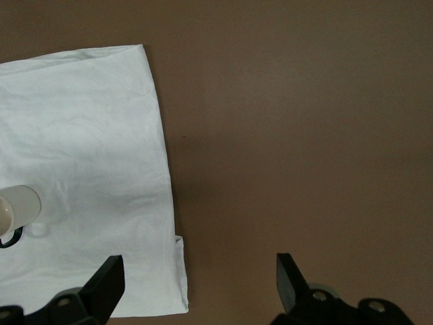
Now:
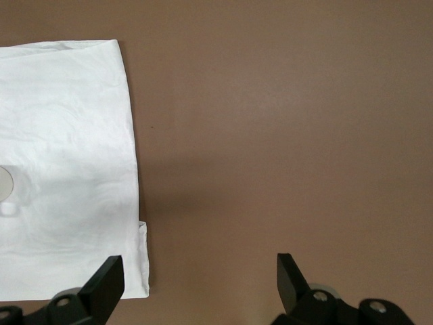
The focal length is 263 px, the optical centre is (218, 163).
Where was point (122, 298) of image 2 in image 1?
[162, 314]
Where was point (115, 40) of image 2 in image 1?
[141, 46]
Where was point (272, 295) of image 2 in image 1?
hidden
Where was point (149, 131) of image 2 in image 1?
[182, 141]
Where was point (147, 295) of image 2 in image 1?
[187, 310]
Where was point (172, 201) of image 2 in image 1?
[209, 213]
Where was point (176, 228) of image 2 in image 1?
[215, 241]
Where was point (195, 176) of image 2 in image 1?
[232, 186]
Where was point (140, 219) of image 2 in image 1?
[176, 234]
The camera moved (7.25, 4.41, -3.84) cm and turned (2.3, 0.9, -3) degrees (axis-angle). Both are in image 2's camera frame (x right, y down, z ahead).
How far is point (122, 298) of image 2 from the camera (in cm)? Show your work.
Same point in image 1: (162, 314)
Lens distortion: small
Without the rotation = (162, 314) rotated by (-2.3, -0.9, 3) degrees = (148, 326)
Parallax in y = 326 - 298 = 28 px
Pixels from centre = 326 - 163 = 163 px
Depth = (focal length · move down - pixels from centre · move ahead) / parallax = (263 · 4.41 - 163 · (-3.84)) / 28 = (1159.83 - (-625.92)) / 28 = 1785.75 / 28 = 63.8 cm
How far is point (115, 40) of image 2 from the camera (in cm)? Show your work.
Same point in image 1: (141, 46)
Lens distortion: small
Without the rotation = (141, 46) rotated by (-2.3, -0.9, 3) degrees = (144, 54)
Parallax in x = 144 - 115 = 29 px
Pixels from centre = 144 - 218 = -74 px
Depth = (focal length · move right - pixels from centre · move ahead) / parallax = (263 · 7.25 - (-74) · (-3.84)) / 29 = (1906.75 - 284.16) / 29 = 1622.59 / 29 = 56.0 cm
